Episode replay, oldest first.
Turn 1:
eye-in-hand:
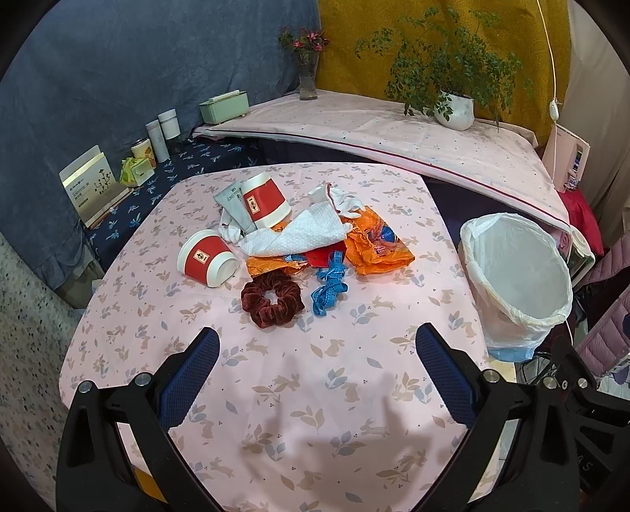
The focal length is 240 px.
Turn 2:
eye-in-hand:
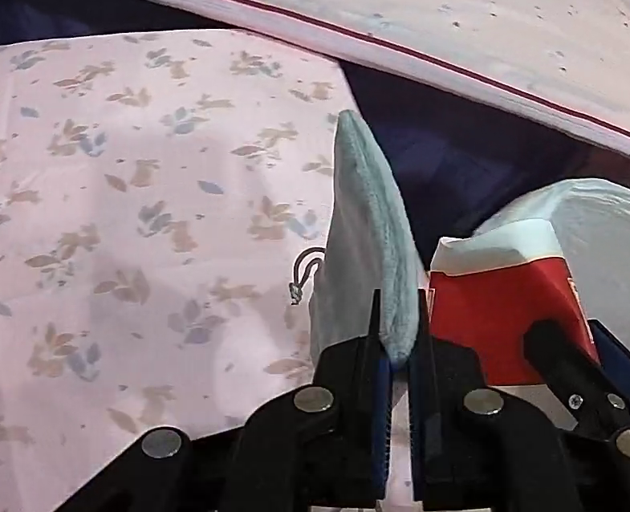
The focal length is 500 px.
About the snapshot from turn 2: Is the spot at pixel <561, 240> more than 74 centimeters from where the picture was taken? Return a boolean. false
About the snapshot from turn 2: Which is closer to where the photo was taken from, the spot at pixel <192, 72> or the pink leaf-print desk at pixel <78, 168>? pink leaf-print desk at pixel <78, 168>
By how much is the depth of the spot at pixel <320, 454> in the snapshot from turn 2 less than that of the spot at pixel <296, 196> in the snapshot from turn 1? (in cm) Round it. 40
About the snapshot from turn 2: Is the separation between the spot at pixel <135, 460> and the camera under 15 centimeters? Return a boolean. true
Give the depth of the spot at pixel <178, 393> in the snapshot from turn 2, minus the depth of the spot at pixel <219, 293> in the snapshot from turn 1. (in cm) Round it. -7
